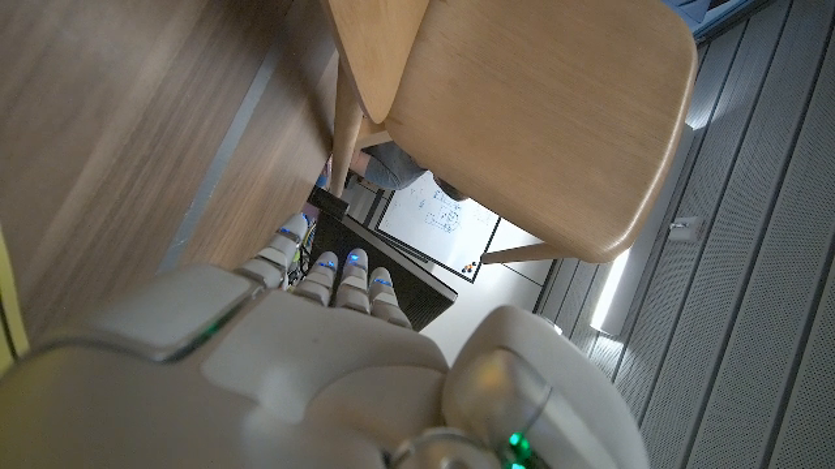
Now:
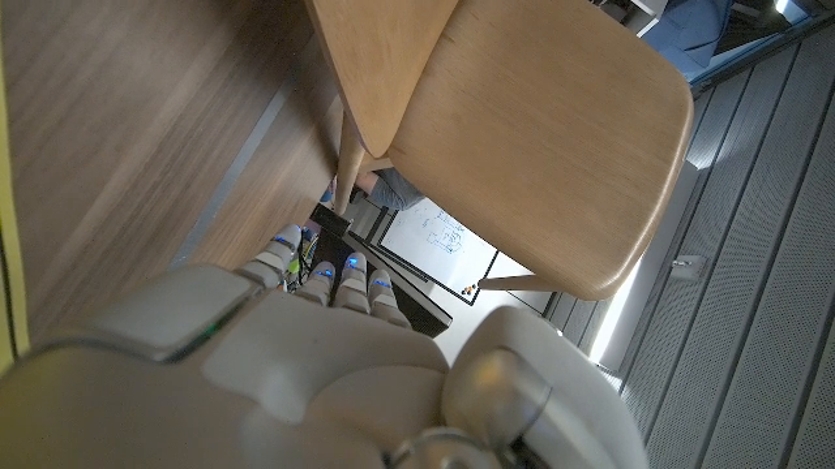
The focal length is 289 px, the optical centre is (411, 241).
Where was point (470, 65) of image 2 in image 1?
[465, 26]
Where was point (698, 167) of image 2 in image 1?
[694, 127]
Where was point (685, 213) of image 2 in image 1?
[682, 175]
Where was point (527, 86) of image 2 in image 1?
[525, 45]
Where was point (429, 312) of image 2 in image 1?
[433, 288]
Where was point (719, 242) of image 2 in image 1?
[716, 202]
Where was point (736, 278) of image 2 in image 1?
[733, 235]
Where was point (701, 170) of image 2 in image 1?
[697, 129]
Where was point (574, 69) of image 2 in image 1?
[573, 24]
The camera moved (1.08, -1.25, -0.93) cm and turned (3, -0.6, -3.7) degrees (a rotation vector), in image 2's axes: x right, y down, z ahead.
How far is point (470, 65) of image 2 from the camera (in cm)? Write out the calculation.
Same point in image 1: (465, 26)
Lens distortion: small, but non-square pixels can throw off triangulation
Estimated depth ≈ 45.3 cm
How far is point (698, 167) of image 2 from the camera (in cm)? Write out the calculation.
Same point in image 1: (694, 127)
Lens distortion: small, but non-square pixels can throw off triangulation
Estimated depth ≈ 179.1 cm
